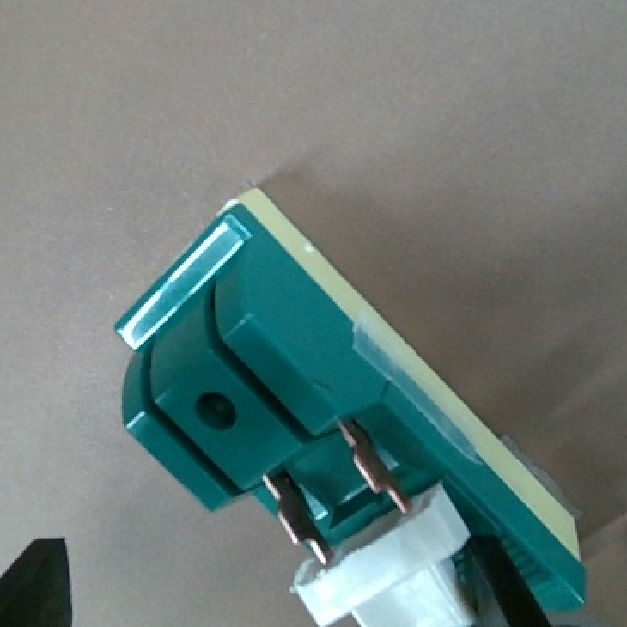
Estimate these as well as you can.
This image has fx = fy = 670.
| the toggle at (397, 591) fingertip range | 4 cm. |
